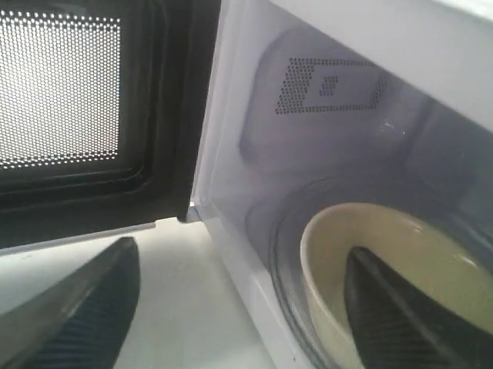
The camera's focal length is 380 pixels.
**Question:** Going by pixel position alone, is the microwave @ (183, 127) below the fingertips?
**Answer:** no

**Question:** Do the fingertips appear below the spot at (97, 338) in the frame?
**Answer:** no

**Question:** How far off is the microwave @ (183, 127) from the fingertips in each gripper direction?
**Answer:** 0.044 m to the left; 0.002 m up; 0.177 m forward

